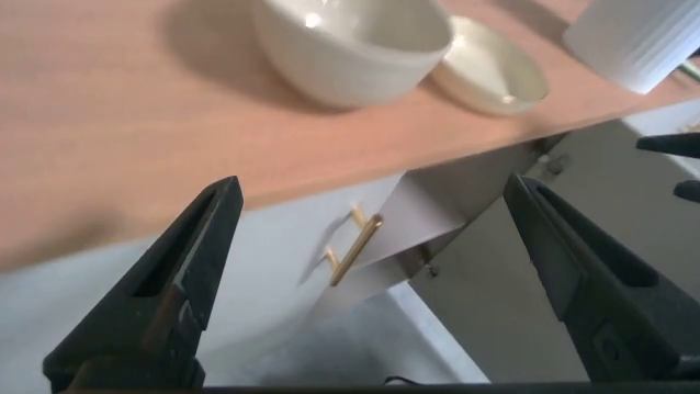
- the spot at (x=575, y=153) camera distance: 21.5 in
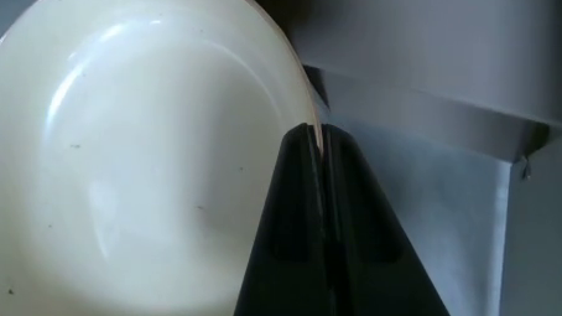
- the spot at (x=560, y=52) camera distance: 19.6 in
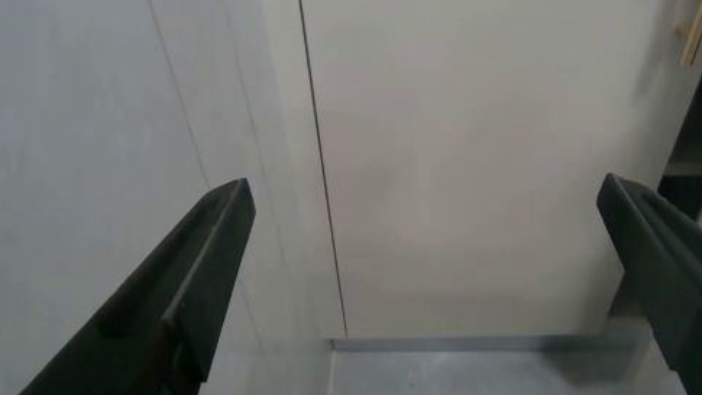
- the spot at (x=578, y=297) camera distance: 24.8 in
